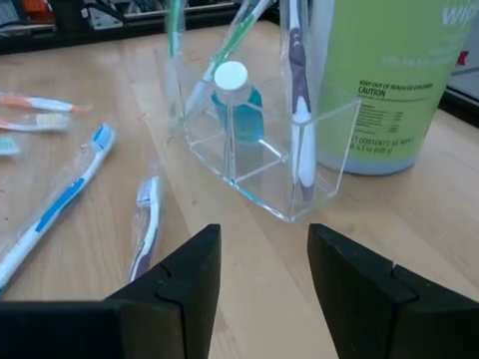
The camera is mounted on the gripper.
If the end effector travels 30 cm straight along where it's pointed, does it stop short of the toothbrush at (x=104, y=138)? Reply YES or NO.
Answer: NO
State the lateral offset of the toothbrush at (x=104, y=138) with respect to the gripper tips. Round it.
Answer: 13 cm to the left to line up with the toothbrush at (x=104, y=138).
